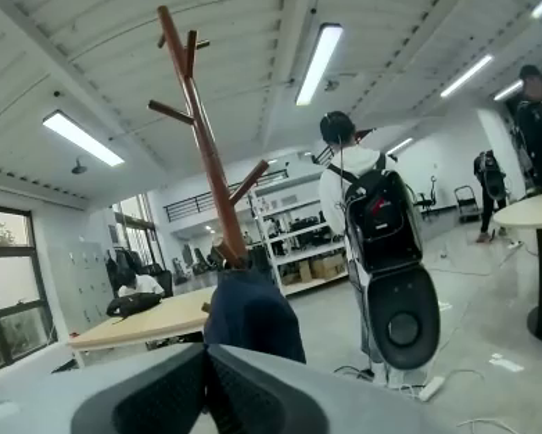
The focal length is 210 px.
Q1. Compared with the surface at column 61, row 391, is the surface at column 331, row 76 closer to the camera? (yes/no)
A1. no

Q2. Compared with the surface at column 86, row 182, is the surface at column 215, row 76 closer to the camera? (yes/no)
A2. yes

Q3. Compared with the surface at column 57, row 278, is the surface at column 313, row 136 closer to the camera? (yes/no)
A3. no

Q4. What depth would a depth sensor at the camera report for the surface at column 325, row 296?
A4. roughly 3.08 metres

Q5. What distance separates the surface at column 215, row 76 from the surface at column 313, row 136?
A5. roughly 2.55 metres

